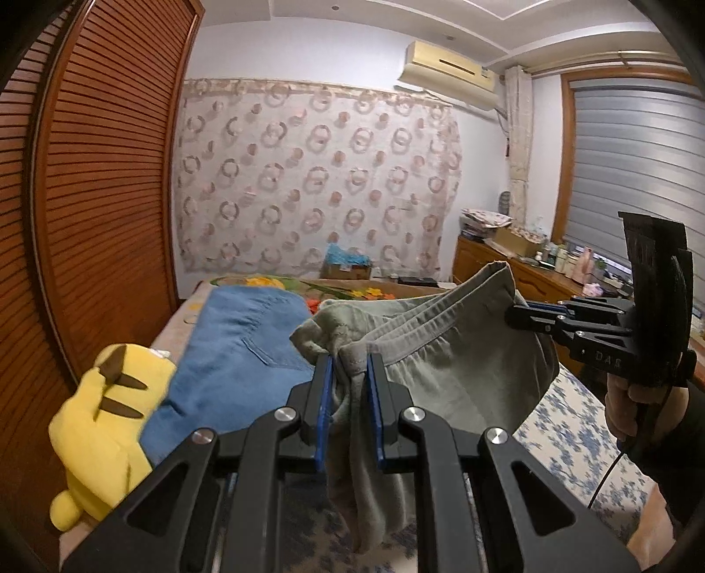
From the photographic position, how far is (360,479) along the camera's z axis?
3.68 inches

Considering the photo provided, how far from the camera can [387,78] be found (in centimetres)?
162.6

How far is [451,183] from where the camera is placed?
6.705ft

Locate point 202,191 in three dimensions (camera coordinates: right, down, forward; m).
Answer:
(-1.107, -0.754, 1.711)

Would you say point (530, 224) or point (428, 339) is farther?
point (530, 224)

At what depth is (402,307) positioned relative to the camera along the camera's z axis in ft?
0.576

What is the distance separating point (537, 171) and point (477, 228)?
30.10 inches

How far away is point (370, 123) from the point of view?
176.8 cm

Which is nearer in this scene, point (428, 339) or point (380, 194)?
point (428, 339)

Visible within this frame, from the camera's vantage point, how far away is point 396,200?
203.9cm

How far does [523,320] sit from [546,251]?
195.5 cm

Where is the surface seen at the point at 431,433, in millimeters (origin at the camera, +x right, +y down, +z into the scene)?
(22, 39, 65)

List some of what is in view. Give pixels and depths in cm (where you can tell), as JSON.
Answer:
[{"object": "wooden dresser", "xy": [528, 277], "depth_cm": 148.9}, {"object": "yellow plush toy", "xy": [101, 431]}]

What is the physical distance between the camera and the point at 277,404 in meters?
0.203

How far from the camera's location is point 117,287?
1.976 feet

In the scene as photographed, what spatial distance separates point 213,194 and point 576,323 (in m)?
2.126

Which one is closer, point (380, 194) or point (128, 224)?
point (128, 224)

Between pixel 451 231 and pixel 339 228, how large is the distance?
1.000m
